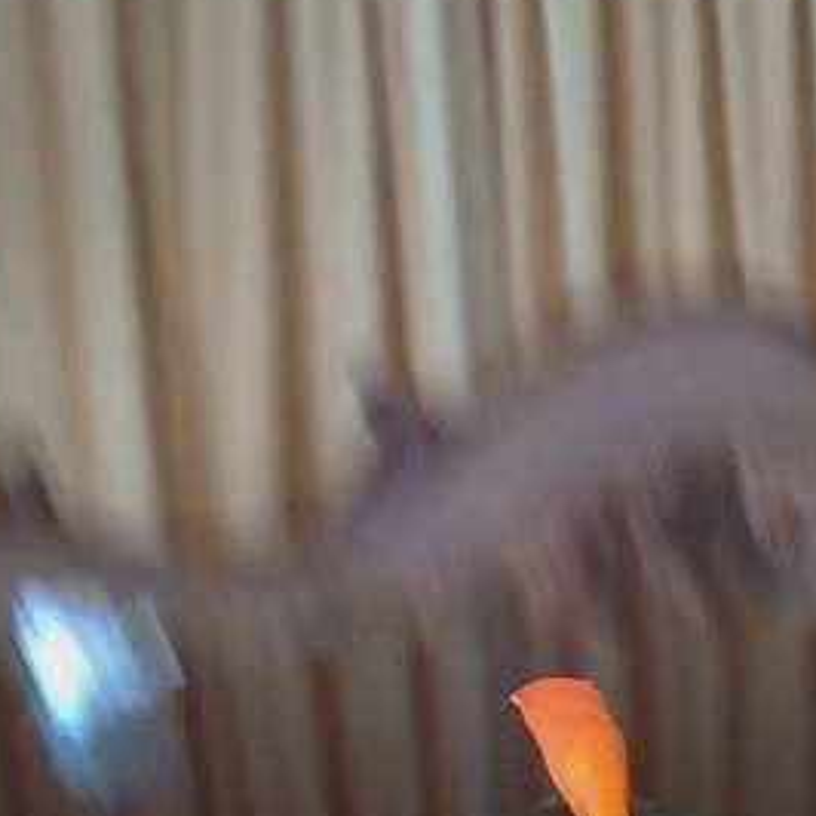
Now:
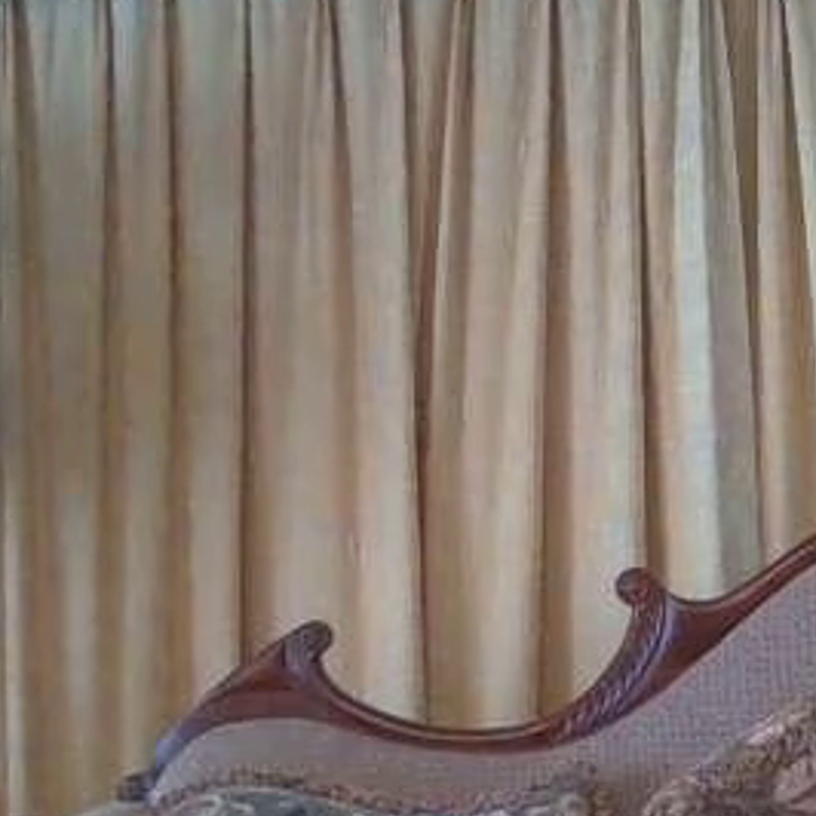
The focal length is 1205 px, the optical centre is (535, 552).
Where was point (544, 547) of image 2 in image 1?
[285, 364]
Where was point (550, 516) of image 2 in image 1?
[290, 331]
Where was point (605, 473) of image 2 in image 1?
[345, 284]
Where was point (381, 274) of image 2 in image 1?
[84, 63]
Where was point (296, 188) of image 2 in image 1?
out of view
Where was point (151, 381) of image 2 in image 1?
out of view
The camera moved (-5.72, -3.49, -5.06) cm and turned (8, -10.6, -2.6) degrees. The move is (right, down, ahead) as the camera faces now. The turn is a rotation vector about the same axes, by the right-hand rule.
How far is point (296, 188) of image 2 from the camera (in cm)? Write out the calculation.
Match in image 1: out of view, so can't triangulate
Estimated depth ≈ 263.9 cm
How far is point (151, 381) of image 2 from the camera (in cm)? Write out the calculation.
Match in image 1: out of view, so can't triangulate
Estimated depth ≈ 266.3 cm
